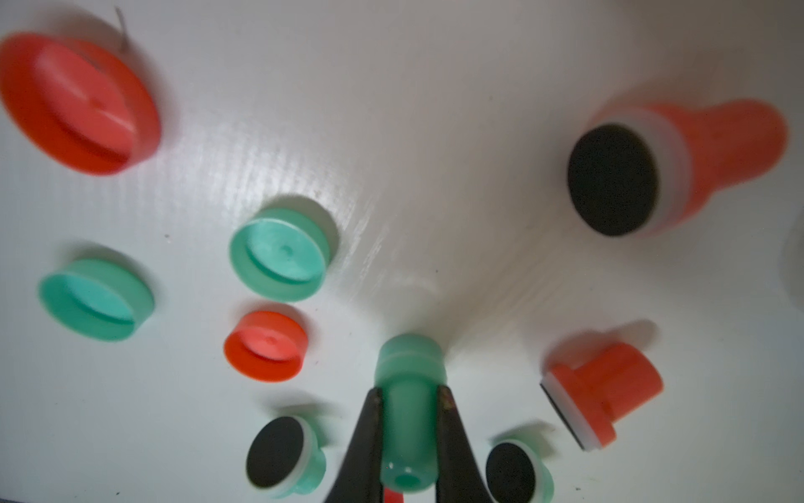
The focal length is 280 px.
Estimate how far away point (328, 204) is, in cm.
7.3
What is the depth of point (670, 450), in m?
0.146
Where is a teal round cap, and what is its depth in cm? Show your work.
Location: (277, 247)
Endpoints: (248, 222), (316, 290)
Size in pixels = √((316 − 248)² + (290 − 222)²) = 96 px
Physical size ≈ 2.5 cm
Distance from the camera = focal length × physical size / size in pixels = 280 × 2.5 / 96 = 7.3 cm
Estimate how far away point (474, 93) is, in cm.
6.1
